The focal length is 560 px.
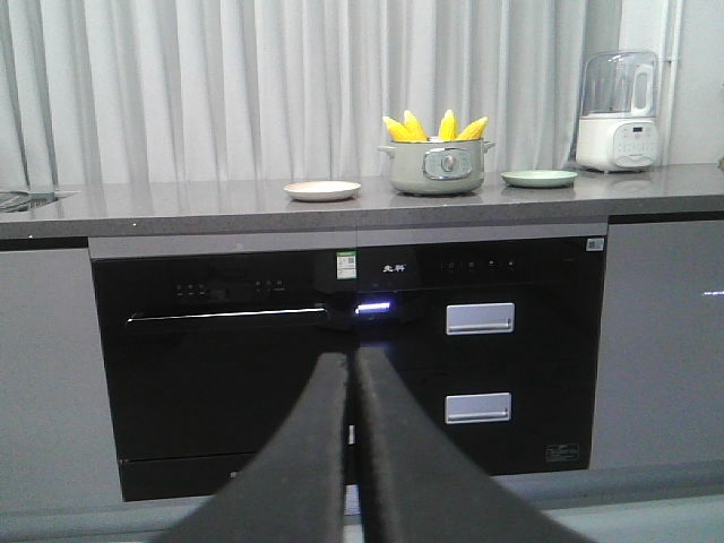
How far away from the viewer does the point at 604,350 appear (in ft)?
4.593

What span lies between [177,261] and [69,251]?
0.223m

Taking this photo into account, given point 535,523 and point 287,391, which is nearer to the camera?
point 535,523

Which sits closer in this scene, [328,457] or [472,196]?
[328,457]

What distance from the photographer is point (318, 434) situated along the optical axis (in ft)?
0.275

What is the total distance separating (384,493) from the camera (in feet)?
0.232

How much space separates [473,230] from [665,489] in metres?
0.915

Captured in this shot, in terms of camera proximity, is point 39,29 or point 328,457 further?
point 39,29

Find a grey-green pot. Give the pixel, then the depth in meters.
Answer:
[436, 169], 1.347 meters

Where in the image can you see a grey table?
[171, 208]

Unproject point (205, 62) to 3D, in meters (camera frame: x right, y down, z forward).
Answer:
(-0.466, -0.584, 1.785)

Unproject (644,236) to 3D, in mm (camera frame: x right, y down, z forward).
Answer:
(688, -23, 1335)

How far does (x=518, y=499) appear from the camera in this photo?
0.067 m

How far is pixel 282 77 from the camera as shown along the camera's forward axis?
70.93 inches

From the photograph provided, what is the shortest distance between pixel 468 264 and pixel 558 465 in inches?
24.01

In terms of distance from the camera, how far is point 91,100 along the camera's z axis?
1.798 metres

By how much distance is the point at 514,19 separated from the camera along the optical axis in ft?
5.957

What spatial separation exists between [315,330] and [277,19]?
3.363 feet

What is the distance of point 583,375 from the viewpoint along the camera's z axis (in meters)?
1.414
